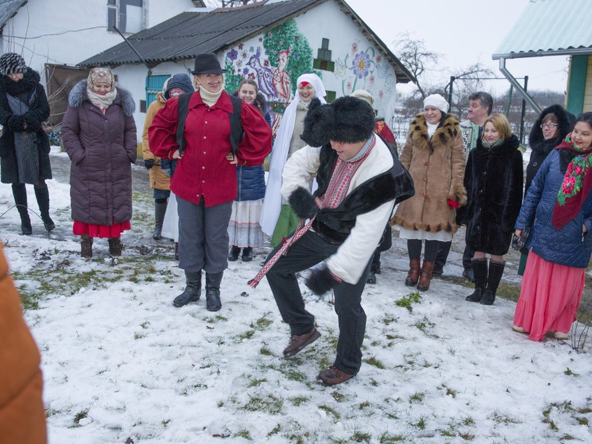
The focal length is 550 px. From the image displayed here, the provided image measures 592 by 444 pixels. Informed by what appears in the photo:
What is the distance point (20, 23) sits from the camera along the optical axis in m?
17.2

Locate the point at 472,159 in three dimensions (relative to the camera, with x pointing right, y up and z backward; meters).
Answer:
(1.76, 0.62, -5.40)

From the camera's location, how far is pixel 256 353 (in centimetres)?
395

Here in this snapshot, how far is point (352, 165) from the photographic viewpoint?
332 centimetres

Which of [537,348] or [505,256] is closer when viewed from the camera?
[537,348]

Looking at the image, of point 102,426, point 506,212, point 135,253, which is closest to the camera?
point 102,426

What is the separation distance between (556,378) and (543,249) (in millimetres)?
1033

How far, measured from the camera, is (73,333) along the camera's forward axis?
4044 millimetres

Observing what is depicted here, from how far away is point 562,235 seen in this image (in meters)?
4.27

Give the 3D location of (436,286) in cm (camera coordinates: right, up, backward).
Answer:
(151, -69, -586)

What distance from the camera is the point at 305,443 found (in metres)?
2.93

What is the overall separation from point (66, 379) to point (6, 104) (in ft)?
12.8

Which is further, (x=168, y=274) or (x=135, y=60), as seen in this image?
(x=135, y=60)

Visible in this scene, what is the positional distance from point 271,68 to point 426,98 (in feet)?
32.2

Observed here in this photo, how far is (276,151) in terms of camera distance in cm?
592

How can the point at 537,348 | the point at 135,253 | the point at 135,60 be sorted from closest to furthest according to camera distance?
the point at 537,348 → the point at 135,253 → the point at 135,60

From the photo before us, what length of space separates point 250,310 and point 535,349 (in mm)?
2350

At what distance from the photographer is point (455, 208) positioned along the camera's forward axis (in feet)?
18.4

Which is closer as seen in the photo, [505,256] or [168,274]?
[168,274]

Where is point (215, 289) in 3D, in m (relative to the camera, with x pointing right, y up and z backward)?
(-0.69, -0.58, -4.72)

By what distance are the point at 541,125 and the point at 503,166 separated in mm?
1038

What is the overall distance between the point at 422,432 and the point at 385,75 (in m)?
15.5

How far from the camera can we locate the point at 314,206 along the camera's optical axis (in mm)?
3429
